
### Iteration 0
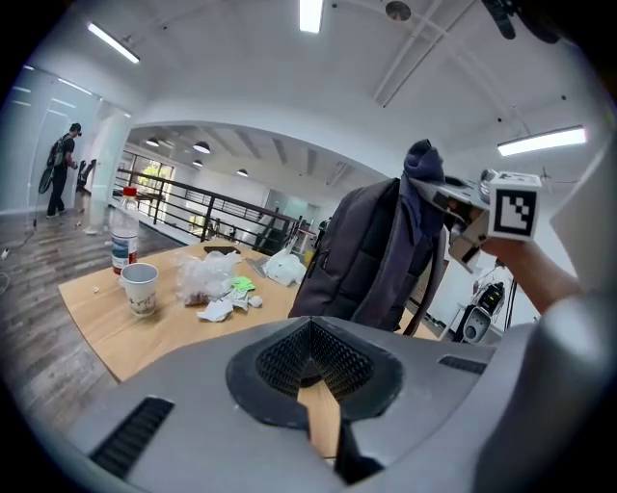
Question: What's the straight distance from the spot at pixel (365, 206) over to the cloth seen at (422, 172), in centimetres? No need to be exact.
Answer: 11

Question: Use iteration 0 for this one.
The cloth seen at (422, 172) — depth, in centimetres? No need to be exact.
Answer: 17


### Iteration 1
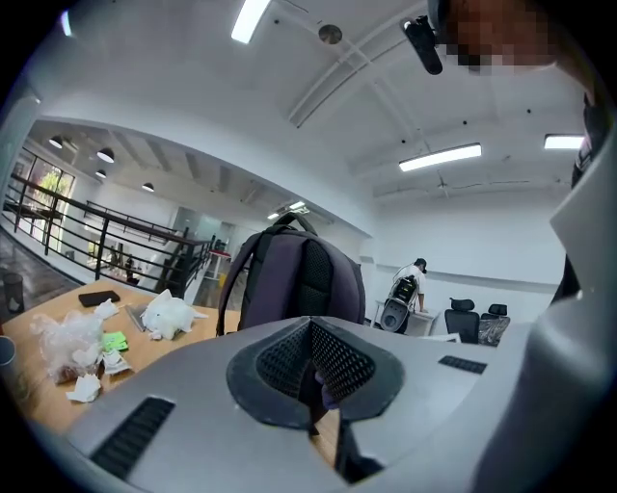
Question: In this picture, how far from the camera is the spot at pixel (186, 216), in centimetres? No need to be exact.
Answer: 407

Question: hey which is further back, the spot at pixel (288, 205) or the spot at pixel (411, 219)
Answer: spot at pixel (288, 205)

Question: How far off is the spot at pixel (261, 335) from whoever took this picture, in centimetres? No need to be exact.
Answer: 8

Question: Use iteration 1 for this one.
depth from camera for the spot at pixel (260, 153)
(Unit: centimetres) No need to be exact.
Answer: 196

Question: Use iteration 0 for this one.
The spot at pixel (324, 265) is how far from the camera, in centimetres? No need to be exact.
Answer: 31

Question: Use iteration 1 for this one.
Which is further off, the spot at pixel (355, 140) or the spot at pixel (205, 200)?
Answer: spot at pixel (205, 200)

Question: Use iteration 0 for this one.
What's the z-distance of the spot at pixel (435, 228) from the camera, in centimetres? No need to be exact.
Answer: 21

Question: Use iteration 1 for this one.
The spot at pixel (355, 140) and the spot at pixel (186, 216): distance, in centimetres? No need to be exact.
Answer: 544

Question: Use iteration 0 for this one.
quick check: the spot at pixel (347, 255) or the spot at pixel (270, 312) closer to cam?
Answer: spot at pixel (347, 255)

